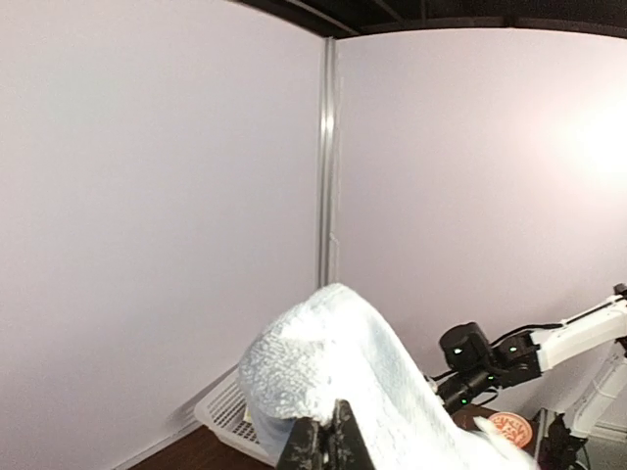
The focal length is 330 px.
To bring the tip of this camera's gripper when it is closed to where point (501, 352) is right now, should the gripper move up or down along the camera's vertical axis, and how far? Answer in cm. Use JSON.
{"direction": "down", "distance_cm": 12.2}

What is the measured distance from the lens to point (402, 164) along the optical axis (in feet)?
2.651

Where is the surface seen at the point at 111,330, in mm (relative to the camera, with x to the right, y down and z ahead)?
(-380, 154, 499)

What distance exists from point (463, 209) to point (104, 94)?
78.2cm

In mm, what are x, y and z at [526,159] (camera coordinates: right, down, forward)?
(472, -198, 645)

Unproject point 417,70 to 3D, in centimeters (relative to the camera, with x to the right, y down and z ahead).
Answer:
(24.3, -44.3, 73.2)

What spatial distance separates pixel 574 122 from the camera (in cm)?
56.6

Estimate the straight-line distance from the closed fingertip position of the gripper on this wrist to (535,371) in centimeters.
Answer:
49.3

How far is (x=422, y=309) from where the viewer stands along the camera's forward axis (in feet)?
2.826

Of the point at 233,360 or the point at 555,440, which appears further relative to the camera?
the point at 233,360

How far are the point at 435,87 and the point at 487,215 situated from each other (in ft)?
1.112

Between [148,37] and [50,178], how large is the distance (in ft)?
0.945

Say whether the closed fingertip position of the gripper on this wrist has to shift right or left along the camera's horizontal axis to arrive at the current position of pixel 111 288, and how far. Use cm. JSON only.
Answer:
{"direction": "left", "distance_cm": 36.7}

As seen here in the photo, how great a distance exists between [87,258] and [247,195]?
37.2cm

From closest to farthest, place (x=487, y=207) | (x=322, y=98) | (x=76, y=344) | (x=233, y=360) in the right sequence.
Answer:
(x=76, y=344) → (x=487, y=207) → (x=233, y=360) → (x=322, y=98)

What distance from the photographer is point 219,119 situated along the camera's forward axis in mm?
615

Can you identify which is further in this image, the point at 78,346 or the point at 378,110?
the point at 378,110

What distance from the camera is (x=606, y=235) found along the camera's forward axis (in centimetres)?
56.9

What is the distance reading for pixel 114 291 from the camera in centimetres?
49.6

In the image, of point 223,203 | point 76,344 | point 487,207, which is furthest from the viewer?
point 487,207

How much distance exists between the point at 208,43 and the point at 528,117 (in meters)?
0.713

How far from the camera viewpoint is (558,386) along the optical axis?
668mm

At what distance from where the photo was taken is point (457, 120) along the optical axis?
0.711 m

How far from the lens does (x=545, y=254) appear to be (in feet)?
2.155

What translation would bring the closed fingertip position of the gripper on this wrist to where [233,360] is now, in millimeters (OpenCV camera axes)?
(-222, 237, 680)

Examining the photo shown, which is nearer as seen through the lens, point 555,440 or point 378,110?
point 555,440

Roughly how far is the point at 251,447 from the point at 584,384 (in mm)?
828
